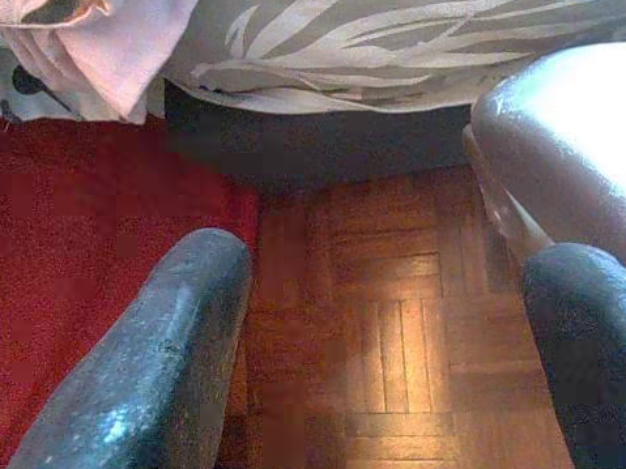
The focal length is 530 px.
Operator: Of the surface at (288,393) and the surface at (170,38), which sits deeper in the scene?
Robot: The surface at (288,393) sits farther back.
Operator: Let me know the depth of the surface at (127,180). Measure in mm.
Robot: Its depth is about 537 mm.
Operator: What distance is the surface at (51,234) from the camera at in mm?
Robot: Its depth is about 452 mm.
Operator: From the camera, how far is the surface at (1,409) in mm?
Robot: About 405 mm.
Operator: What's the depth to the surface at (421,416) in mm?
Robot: 591 mm from the camera.
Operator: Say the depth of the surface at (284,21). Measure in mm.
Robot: Maybe 287 mm.
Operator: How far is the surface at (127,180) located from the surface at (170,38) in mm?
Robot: Just about 300 mm.
